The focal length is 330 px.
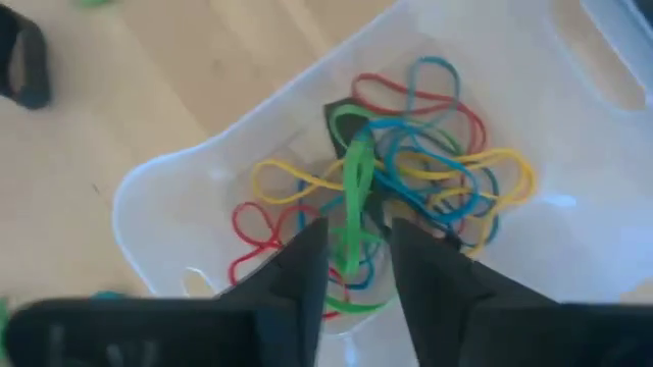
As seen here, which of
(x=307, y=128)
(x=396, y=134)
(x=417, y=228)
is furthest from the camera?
(x=307, y=128)

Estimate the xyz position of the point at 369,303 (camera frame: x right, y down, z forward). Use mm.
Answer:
(27, 72, 196)

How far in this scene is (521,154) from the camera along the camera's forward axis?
19.4cm

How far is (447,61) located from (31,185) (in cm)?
26.1

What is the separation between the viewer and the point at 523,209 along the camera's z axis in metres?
0.194

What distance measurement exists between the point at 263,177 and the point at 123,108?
3.72 inches

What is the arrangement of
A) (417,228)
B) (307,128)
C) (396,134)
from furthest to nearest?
(307,128) > (396,134) > (417,228)

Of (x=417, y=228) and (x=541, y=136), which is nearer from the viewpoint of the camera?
(x=417, y=228)

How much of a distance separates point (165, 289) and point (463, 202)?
18.2 centimetres

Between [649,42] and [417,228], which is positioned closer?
[417,228]

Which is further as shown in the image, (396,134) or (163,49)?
(163,49)

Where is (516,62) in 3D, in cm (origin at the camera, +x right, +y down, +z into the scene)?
(11.4, -7.0, 19.3)

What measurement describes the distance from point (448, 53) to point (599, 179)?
0.380 ft

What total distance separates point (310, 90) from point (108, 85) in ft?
0.400

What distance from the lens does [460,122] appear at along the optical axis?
19.4 cm

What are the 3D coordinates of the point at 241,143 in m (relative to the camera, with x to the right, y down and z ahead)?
(-0.049, -0.023, 0.197)

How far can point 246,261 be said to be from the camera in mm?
198

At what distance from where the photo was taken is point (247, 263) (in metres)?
0.198

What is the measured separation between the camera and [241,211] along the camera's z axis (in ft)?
0.647

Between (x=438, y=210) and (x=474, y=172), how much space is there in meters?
0.036

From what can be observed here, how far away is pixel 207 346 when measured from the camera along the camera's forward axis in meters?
0.035

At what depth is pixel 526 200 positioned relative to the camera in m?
0.194

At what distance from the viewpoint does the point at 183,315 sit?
0.110ft
